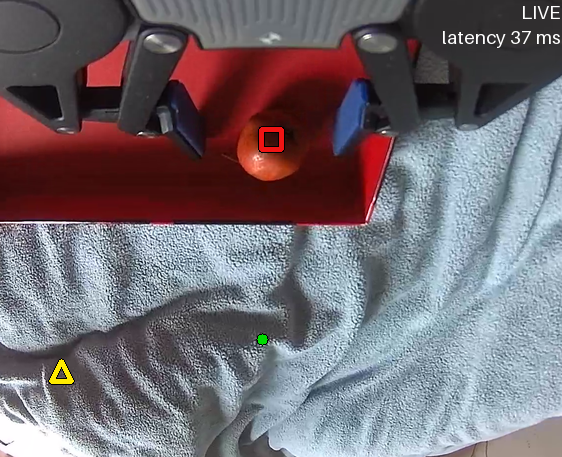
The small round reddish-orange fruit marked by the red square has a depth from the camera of 13 centimetres.
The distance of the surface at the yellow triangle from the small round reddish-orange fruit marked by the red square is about 25 centimetres.
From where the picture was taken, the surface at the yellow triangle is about 24 centimetres away.
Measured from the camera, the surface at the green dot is 23 centimetres away.
